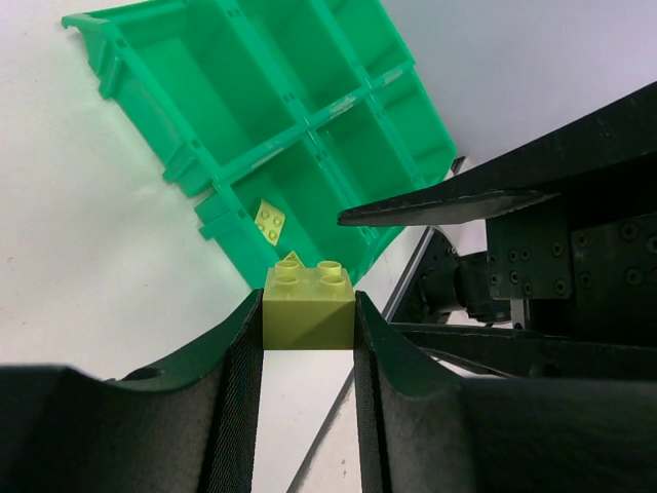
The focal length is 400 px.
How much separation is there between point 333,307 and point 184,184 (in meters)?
0.280

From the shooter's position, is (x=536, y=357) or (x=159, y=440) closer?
(x=159, y=440)

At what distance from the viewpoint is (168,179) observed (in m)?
0.367

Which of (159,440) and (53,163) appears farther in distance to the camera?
(53,163)

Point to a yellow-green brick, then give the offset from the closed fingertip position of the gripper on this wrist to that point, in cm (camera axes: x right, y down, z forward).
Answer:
[309,311], offset (0.0, 0.3, -1.7)

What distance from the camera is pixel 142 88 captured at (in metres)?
0.308

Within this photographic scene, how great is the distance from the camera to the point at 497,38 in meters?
0.559

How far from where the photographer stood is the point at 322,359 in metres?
0.451

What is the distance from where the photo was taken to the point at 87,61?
0.352 meters

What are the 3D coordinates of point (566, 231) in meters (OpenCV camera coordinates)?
(0.088, -0.006, 0.146)

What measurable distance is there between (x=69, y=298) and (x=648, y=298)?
354 millimetres

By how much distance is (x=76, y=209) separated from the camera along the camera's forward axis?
32.4cm

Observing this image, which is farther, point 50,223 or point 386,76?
point 386,76

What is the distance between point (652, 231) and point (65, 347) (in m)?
0.357

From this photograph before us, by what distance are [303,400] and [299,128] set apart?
0.911 ft

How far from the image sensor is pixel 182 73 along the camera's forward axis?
40.5cm

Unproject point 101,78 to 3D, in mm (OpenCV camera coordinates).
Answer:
(-191, -144, 337)

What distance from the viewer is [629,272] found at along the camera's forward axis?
0.124 m
